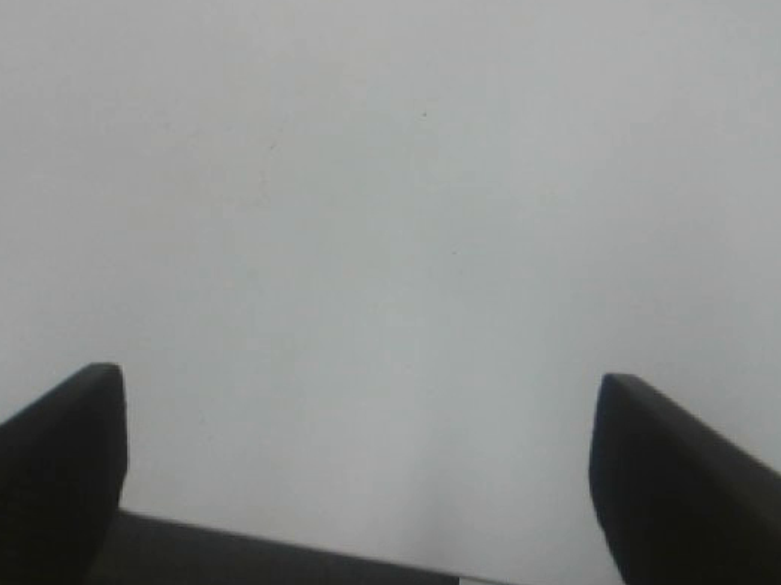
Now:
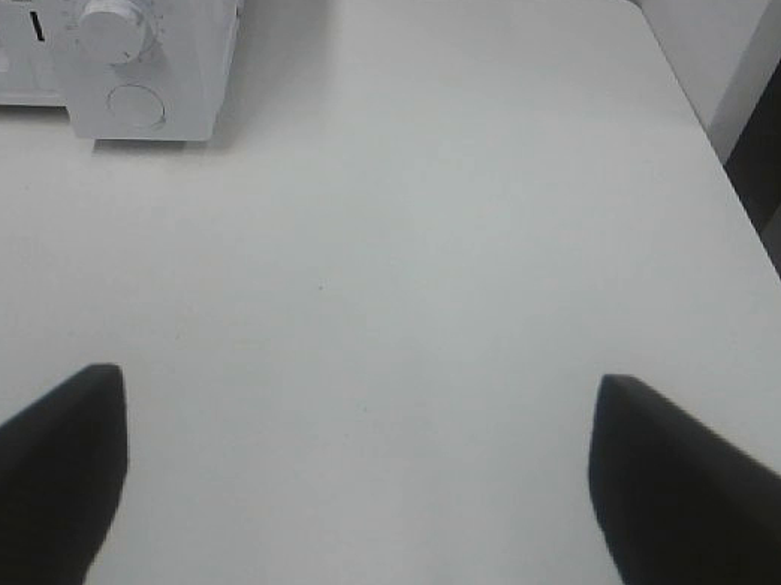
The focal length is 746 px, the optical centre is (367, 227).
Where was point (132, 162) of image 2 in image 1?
out of view
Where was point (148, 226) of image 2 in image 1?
[251, 17]
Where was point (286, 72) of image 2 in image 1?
out of view
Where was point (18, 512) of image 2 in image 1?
on the gripper
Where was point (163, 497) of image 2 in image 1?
[246, 309]
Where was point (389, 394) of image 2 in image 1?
[482, 244]
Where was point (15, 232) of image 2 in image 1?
[114, 4]
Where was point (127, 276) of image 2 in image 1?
[226, 72]
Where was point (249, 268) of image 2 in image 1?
[352, 82]
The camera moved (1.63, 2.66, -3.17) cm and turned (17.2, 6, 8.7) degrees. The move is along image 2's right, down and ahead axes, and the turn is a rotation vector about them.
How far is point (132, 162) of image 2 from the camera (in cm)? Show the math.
Match in image 1: out of view, so can't triangulate
Depth ≈ 52.1 cm
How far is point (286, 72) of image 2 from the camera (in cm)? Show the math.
Match in image 1: out of view, so can't triangulate
Depth ≈ 60.1 cm
